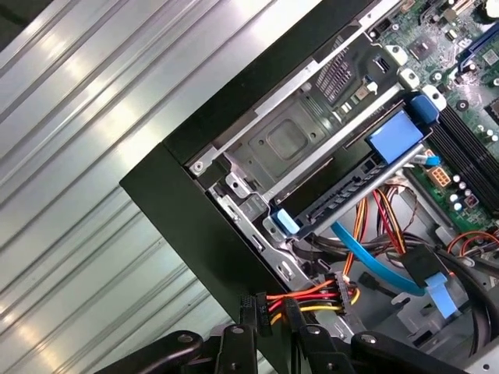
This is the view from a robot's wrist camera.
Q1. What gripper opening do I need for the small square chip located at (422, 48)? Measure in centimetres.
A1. 2.3 centimetres

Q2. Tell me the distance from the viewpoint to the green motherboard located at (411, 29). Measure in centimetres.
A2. 31.3 centimetres

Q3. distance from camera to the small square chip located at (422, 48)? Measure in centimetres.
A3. 31.2 centimetres

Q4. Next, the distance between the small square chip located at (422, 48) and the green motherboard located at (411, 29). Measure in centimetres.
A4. 2.3 centimetres

